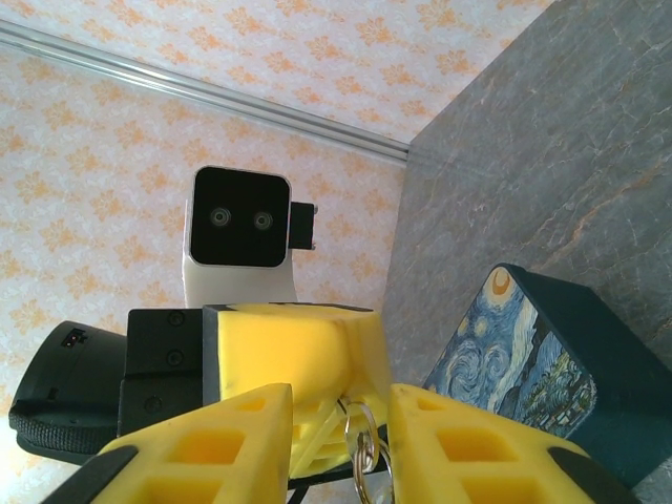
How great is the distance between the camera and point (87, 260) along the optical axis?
0.715 metres

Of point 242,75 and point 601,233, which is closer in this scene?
point 601,233

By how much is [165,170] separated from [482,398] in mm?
697

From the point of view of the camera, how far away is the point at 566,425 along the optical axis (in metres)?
0.212

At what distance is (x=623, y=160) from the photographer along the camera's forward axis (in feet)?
1.011

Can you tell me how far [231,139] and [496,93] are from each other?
506 millimetres

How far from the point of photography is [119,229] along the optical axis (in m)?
0.736

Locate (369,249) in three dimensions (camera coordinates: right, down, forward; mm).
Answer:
(59, 2, 849)

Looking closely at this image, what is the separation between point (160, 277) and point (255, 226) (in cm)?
63.4

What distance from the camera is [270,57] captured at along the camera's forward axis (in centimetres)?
68.0

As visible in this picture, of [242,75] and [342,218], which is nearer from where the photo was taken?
[242,75]

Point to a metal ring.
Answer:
[361,457]

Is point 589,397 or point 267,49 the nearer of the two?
point 589,397

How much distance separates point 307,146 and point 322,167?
5.4 cm

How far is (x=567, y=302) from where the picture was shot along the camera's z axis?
0.273 m

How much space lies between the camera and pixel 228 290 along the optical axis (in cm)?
17.7

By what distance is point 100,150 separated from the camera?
2.462 feet

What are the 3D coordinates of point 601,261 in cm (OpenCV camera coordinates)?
(19.7, 1.0, 30.7)
